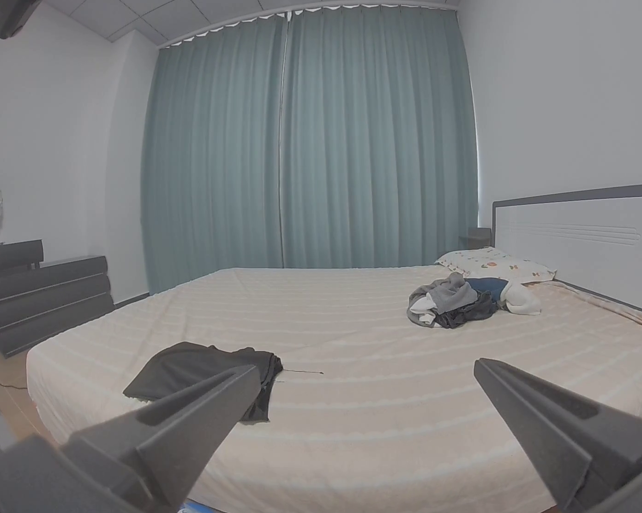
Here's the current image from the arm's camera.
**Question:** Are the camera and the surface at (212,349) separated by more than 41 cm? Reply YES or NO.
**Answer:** YES.

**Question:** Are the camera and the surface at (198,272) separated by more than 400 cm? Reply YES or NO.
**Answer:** NO.

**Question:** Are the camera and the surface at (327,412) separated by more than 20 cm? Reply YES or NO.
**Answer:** YES.

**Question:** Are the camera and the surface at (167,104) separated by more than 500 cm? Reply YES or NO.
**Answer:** NO.

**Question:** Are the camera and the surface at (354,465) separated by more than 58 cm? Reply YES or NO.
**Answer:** NO.

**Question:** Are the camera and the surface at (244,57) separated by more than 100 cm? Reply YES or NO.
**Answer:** YES.

